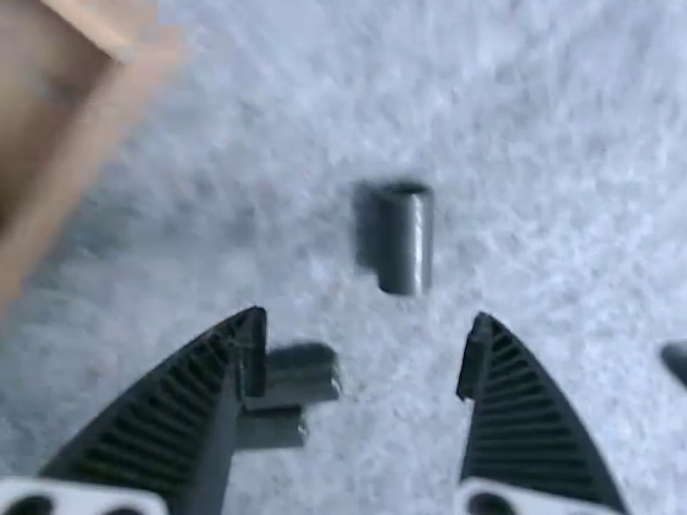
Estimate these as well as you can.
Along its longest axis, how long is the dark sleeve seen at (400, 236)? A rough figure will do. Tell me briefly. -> Somewhere around 37 mm.
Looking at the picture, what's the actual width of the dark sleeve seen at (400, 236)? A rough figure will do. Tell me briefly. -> Something like 18 mm.
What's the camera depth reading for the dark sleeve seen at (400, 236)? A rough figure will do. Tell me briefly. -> The depth is 173 mm.
